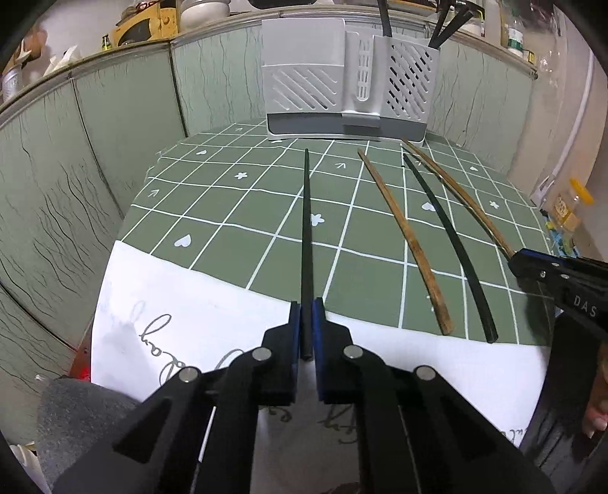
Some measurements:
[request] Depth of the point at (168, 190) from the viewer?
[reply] about 9.0 inches
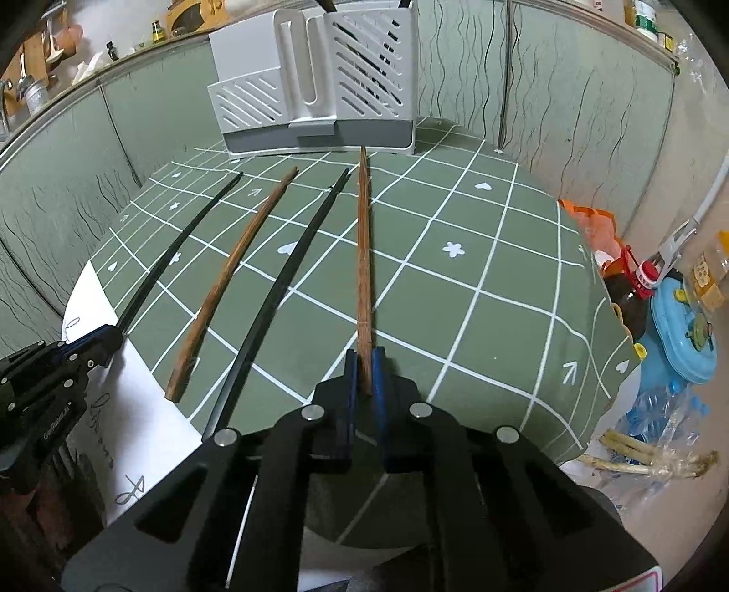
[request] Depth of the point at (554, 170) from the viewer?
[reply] about 20.9 inches
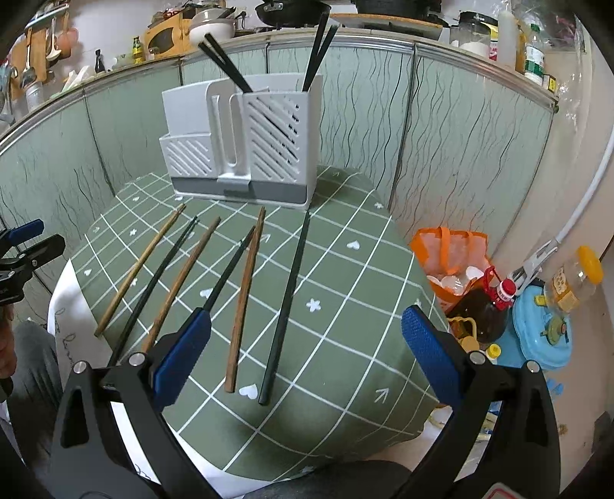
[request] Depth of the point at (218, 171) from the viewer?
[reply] about 12.5 inches
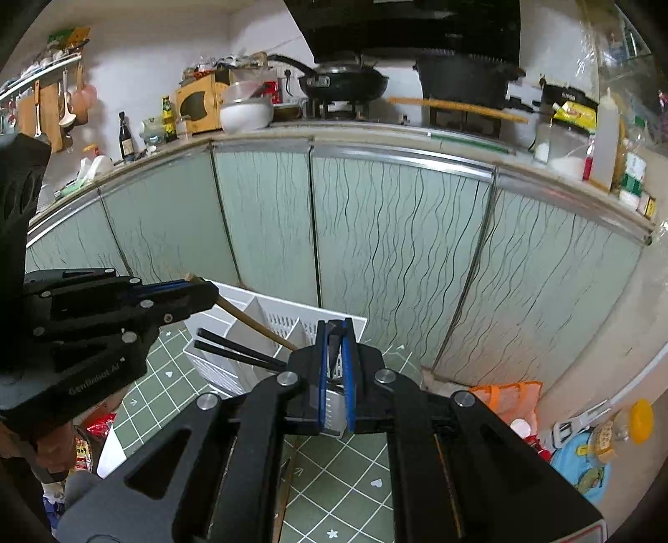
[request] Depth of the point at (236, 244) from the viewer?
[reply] about 40.6 inches
